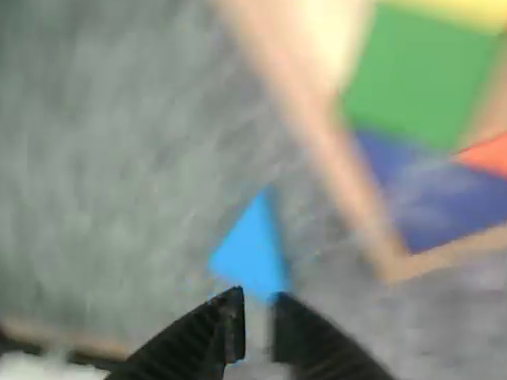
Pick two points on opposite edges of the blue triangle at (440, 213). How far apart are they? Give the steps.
Actual size ≈ 2.8 cm
Edges: (428, 249), (458, 163)
Apparent size = sqrt((458 - 428)^2 + (249 - 163)^2) = 91 px
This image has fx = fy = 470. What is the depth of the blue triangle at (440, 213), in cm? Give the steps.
Distance from the camera = focal length * actual size / apparent size = 470 * 2.8 / 91 = 14.5 cm
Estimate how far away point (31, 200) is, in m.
0.158
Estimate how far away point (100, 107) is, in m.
0.139
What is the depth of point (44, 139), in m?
0.146
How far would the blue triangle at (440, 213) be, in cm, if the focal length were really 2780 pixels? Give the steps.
Distance from the camera = focal length * actual size / apparent size = 2780 * 2.8 / 91 = 85.5 cm
